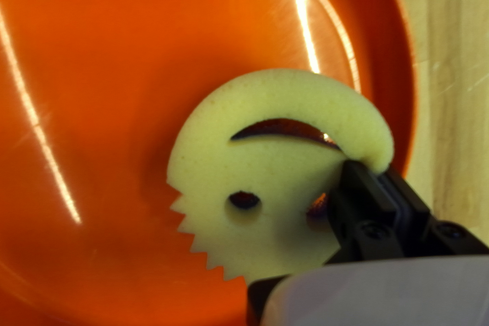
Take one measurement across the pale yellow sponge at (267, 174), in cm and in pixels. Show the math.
Real size ≈ 10.1 cm
Edge pixels: (212, 267), (327, 76)
Size in the image = √((327 - 212)² + (267 - 76)²) = 223 px
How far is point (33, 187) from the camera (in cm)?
18.1
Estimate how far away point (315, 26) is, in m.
0.176
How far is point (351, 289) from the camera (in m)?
0.072
